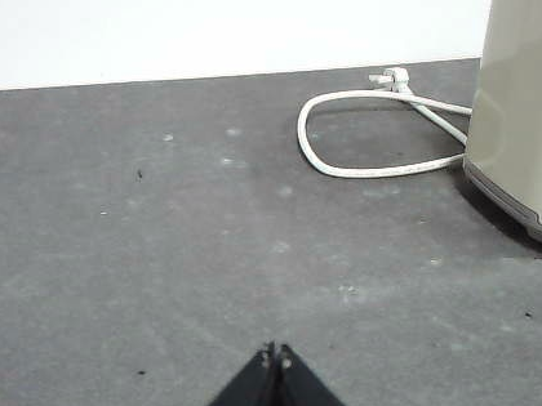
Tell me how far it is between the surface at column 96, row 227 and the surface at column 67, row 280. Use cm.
6.6 centimeters

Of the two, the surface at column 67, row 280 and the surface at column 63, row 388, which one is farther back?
The surface at column 67, row 280

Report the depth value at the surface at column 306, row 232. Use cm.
42.1 centimeters

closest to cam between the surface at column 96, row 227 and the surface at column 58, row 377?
The surface at column 58, row 377

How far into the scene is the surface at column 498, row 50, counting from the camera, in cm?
40.2 centimeters

